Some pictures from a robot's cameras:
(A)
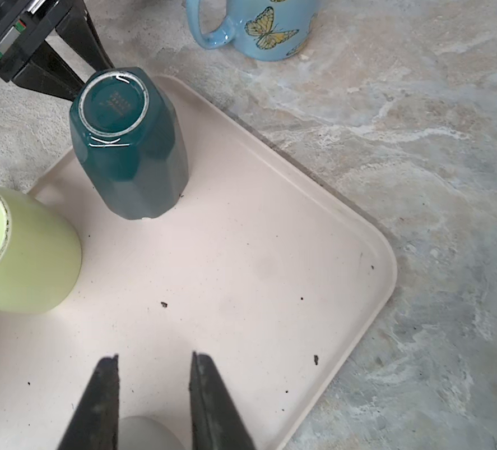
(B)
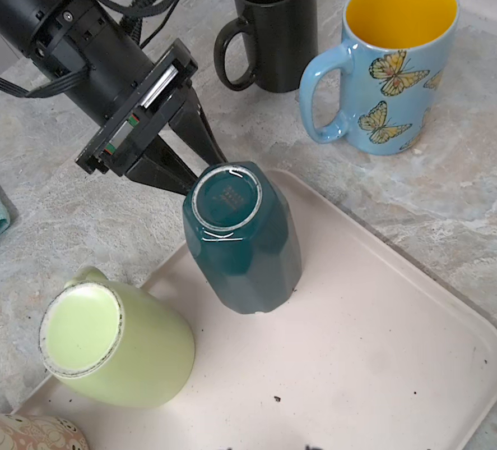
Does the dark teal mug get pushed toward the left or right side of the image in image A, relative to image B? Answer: left
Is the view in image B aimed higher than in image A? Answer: yes
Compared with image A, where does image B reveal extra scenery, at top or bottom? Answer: top
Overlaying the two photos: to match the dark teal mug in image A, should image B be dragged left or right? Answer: left
